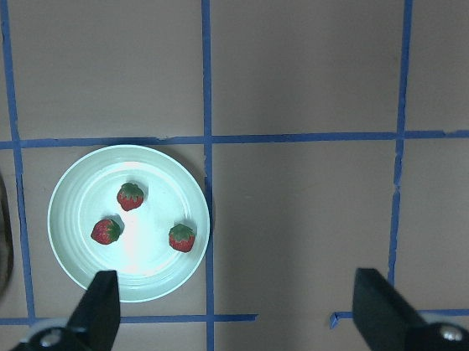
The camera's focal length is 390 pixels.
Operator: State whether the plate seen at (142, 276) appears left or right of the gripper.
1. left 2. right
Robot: 1.
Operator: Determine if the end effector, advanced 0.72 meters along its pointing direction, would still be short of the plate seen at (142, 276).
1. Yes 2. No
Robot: 2.
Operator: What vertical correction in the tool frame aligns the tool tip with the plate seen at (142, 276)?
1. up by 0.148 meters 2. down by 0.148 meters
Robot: 2.
